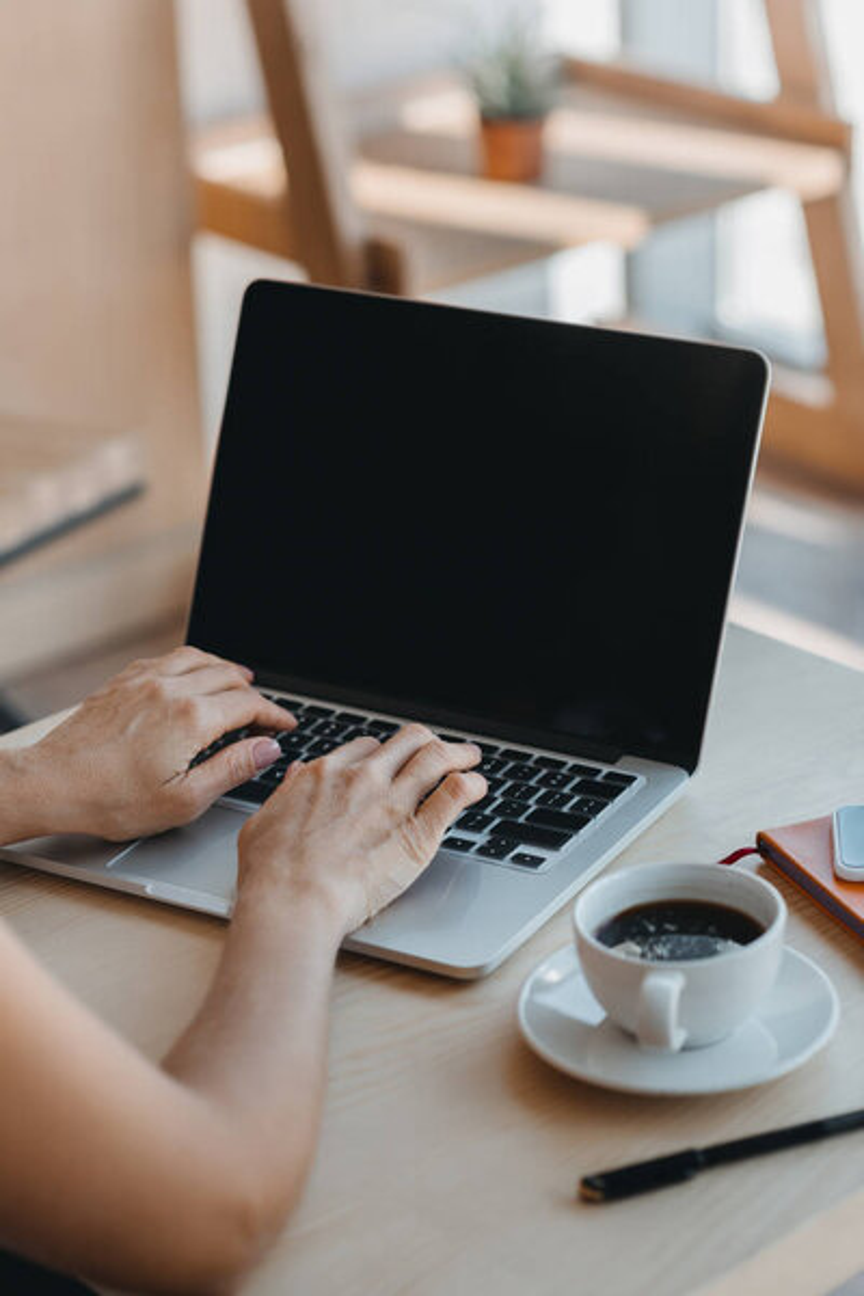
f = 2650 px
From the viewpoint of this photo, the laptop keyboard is 5 ft away.
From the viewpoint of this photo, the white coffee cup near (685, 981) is 4 ft away.
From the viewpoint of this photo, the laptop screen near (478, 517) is 5 ft away.
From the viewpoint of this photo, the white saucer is 4 ft away.
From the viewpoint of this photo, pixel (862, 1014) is 4 ft away.
